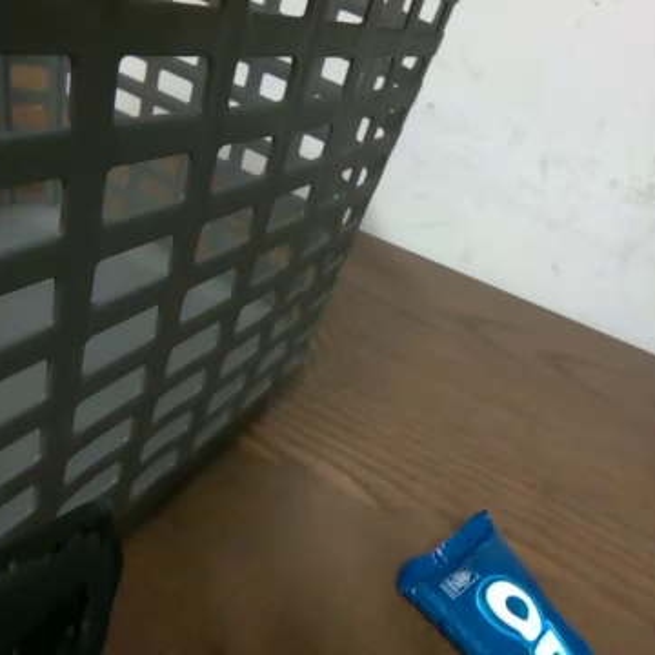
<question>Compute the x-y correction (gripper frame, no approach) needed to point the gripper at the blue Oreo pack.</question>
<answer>3.5 centimeters to the right; 15.4 centimeters down</answer>
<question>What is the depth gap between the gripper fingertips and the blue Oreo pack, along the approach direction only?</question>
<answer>12.2 centimeters</answer>
